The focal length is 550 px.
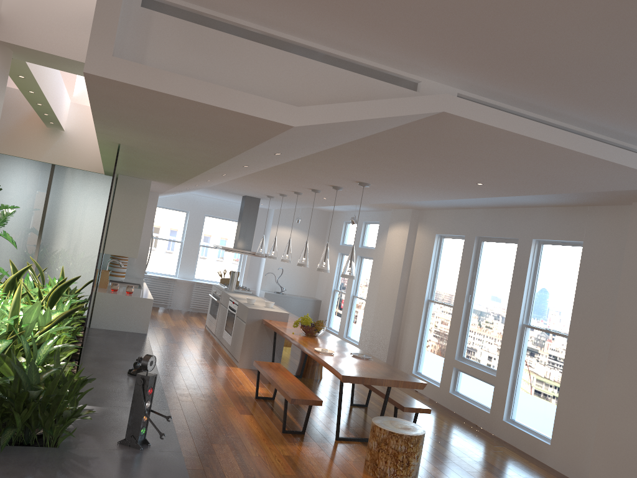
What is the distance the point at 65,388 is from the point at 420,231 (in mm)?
6458

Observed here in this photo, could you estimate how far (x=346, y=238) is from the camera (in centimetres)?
1167

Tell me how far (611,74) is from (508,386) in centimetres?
476

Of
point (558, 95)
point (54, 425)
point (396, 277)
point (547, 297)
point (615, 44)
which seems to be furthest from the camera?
point (396, 277)

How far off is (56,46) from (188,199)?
902cm

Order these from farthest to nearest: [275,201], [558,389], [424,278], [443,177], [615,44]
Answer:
1. [275,201]
2. [424,278]
3. [558,389]
4. [443,177]
5. [615,44]

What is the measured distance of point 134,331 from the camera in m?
6.86

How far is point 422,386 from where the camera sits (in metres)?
5.20

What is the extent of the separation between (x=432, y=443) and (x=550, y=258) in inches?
96.7

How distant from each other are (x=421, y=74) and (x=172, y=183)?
4632mm

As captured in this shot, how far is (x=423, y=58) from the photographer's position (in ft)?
8.39

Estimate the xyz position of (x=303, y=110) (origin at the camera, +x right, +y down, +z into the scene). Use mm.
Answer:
(-65, -573, 2460)

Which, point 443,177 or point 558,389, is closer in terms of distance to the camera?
point 443,177

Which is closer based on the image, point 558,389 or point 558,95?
point 558,95

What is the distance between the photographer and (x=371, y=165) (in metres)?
4.58

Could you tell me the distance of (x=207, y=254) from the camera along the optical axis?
1231 centimetres

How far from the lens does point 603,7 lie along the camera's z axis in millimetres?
1847

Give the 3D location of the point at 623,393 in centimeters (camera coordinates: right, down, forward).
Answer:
(269, 136, 488)

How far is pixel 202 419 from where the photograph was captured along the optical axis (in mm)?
5202

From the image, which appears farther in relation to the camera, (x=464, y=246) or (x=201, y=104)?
(x=464, y=246)

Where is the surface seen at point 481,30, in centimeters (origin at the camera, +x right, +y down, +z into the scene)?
(64, -82, 217)

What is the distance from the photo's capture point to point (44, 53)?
10.2 feet

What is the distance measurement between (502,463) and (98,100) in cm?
496
